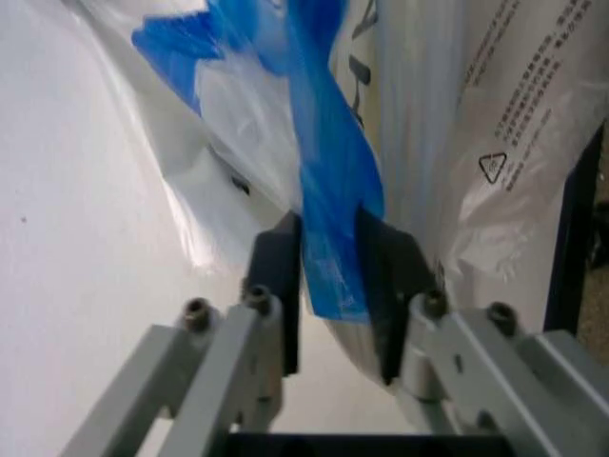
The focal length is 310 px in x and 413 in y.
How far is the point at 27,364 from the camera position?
18.4 centimetres

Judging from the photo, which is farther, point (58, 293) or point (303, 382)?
point (303, 382)

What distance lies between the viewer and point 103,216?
7.83 inches

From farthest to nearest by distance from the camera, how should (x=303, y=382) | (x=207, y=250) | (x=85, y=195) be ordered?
(x=303, y=382), (x=85, y=195), (x=207, y=250)

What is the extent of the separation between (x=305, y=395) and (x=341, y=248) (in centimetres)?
14.9

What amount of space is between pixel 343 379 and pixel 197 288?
5.22 inches

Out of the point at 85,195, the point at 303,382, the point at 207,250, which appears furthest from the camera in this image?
the point at 303,382

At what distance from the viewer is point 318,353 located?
254 mm

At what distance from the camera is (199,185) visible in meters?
0.165

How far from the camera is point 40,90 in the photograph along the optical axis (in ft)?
0.614

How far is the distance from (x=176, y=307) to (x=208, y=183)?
3.25 inches

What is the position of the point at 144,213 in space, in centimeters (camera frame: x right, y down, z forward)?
(-10.7, -0.9, 20.7)

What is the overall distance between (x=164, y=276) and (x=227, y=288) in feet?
0.152

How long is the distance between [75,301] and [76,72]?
0.108m

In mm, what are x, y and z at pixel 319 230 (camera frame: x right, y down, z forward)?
(7, 0, 132)

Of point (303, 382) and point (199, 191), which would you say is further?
point (303, 382)

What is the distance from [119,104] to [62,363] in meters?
0.128

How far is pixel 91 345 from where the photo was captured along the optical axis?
19.6cm

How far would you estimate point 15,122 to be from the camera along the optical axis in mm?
183

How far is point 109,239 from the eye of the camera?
0.656 feet

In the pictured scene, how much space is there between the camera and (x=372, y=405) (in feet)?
0.892

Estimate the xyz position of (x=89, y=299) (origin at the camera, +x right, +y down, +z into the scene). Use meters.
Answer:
(-0.136, 0.032, 0.196)
